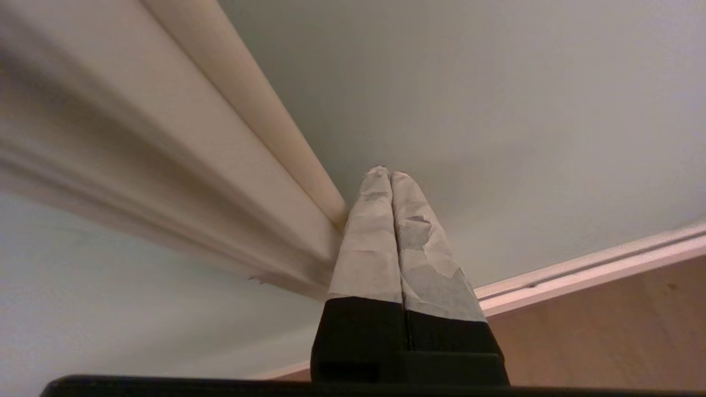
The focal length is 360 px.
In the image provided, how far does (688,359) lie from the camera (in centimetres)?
70.7

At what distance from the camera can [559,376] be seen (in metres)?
0.729

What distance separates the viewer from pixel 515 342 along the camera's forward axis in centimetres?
76.6

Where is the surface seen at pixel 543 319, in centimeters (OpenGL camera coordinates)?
(41.5, -26.1, -77.6)

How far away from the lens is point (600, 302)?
77.4 cm

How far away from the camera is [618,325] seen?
75.2 cm

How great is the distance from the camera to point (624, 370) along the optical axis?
717mm

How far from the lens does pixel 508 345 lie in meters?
0.764

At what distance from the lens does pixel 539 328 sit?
77.0cm

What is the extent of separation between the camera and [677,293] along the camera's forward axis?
29.81 inches
